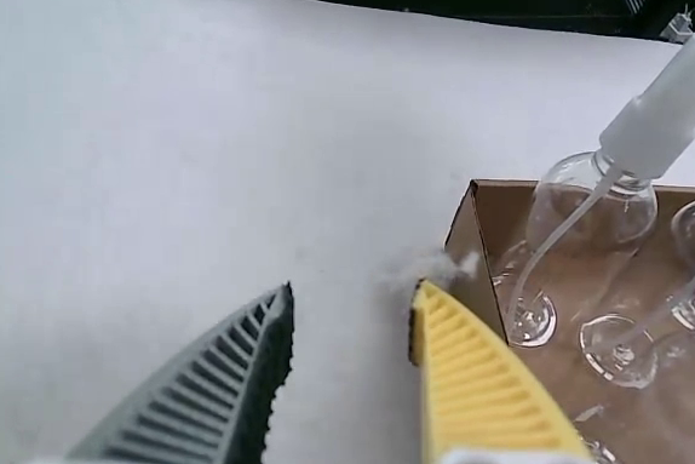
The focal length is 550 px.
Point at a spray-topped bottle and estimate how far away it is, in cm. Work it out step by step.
Pixel: (593, 211)
Edges: (572, 156), (654, 220)
Size in the image = sqrt((654 - 572)^2 + (220 - 156)^2) = 104 px
Physical size: about 3.7 cm
Distance = focal length * physical size / size in the image = 550 * 3.7 / 104 = 19.6 cm
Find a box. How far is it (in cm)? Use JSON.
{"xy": [639, 423], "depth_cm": 23.4}
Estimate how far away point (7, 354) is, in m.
0.226
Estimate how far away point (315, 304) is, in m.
0.256
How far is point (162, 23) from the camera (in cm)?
39.7
